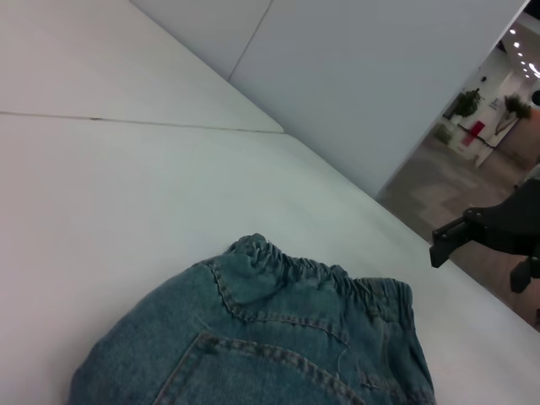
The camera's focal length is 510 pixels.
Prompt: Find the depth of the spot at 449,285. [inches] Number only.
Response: 28.8

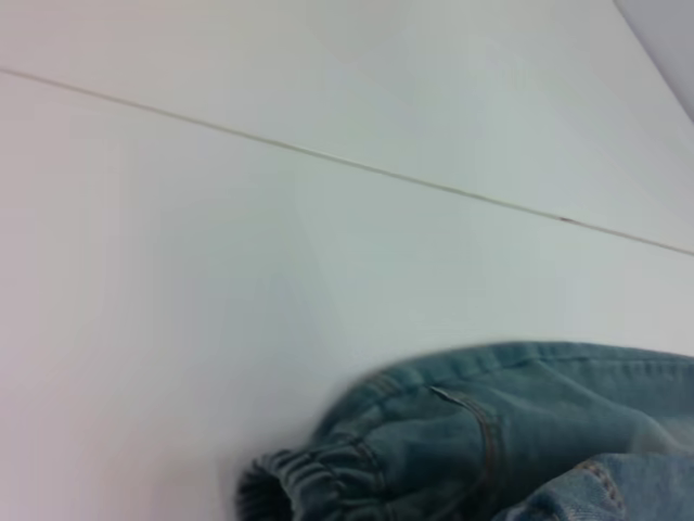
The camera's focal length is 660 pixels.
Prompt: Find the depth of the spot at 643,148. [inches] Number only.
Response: 30.7

